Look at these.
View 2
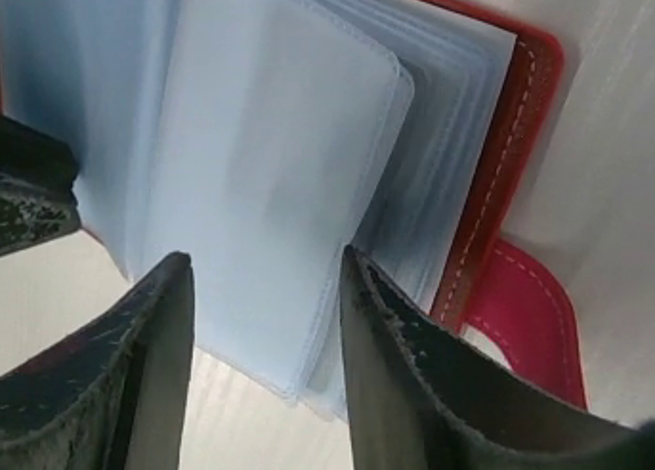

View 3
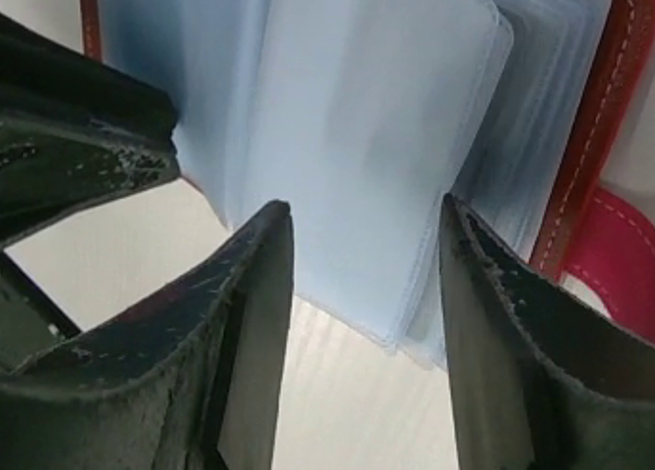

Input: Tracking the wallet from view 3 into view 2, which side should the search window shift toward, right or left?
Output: left
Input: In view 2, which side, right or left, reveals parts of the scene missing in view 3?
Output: right
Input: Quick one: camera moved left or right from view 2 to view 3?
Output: left
